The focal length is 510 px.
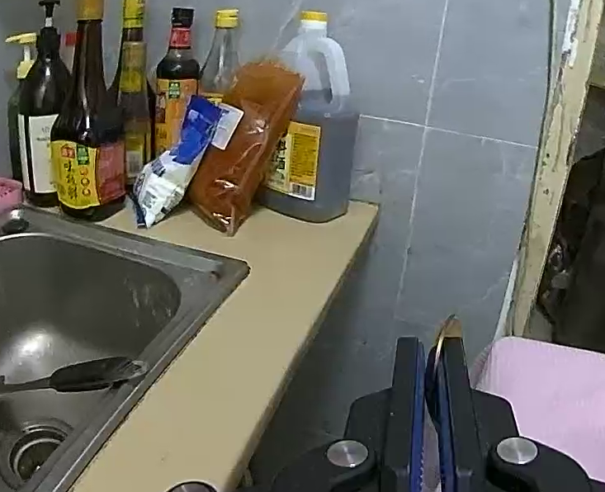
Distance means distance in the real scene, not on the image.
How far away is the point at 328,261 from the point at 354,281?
220 mm

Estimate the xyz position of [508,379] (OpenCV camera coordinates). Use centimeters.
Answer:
(16.4, 11.2, 38.1)

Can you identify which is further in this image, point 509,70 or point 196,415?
point 509,70

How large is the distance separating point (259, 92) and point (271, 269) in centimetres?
21.4

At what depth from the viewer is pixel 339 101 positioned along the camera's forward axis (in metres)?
0.581

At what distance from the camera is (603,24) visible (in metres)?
1.552

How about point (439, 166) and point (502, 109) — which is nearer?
point (502, 109)

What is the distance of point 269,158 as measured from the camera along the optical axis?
1.961 ft

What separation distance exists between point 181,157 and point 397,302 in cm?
37.8

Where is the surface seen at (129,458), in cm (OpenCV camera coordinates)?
(-11.7, 13.3, 29.4)

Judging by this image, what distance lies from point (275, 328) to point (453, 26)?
42.5 cm

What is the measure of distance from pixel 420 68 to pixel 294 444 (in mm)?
718

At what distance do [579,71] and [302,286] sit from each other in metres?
0.441

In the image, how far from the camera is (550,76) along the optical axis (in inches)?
22.04

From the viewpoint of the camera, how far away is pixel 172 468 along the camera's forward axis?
291mm

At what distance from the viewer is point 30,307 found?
57.1 centimetres

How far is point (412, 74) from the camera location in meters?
0.616

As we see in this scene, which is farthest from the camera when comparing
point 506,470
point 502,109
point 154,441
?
point 502,109

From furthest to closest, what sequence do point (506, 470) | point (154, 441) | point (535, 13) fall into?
point (535, 13) → point (154, 441) → point (506, 470)

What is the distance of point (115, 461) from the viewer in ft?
0.953

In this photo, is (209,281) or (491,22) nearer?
(209,281)

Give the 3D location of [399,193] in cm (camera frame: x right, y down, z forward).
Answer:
(13.1, -7.2, 68.5)

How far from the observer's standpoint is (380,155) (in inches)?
26.46
